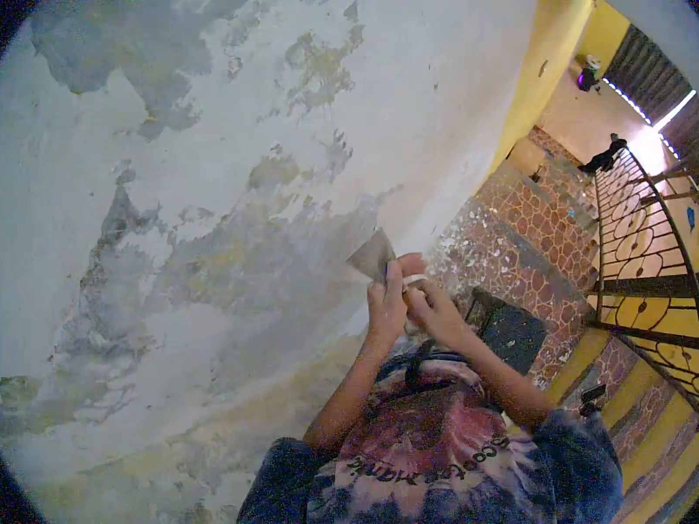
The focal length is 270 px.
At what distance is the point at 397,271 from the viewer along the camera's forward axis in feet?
1.168

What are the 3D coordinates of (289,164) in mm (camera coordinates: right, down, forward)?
(-50, -79, 204)

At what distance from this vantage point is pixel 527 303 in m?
1.178

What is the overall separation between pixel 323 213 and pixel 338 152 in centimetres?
8.2

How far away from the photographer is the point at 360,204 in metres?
0.372

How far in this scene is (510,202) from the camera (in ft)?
4.802

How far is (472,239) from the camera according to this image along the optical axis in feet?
4.321

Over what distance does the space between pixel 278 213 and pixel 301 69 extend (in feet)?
0.439

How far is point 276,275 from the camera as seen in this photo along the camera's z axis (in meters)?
0.321

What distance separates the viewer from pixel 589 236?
4.797 feet

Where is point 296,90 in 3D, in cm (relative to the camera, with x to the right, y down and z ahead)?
(-3.7, -11.4, 15.1)

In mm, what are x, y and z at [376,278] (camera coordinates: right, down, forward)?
(36, 22, 357)

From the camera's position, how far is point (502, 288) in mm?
1242

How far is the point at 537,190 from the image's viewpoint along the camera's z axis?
1.650m
